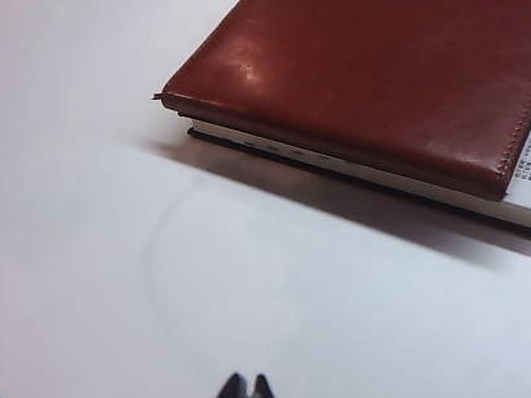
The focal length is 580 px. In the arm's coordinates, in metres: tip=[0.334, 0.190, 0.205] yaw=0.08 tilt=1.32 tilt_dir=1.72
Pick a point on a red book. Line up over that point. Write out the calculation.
Red book: at (380, 69)
Going straight down, the gripper lands: below the image
Error right in the image ≈ 0.018 m
Error up in the image ≈ 0.227 m
Image right, in the arm's axes = (cos(yaw), sin(yaw)) = (cos(0.08), sin(0.08)) = (0.997, 0.080)
Image up, in the arm's axes = (-sin(yaw), cos(yaw)) = (-0.080, 0.997)
Move = error right · image right + error up · image up = 0.018 · (0.997, 0.080) + 0.227 · (-0.080, 0.997) = (0.000, 0.228) m
Target = tip + move = (0.334, 0.190) + (0.000, 0.228) = (0.334, 0.418) m
Length of the move = √(0.000² + 0.228²) = 0.228 m
Lined up to begin with (within 0.02 m)? 0.228 ≥ 0.02, so no
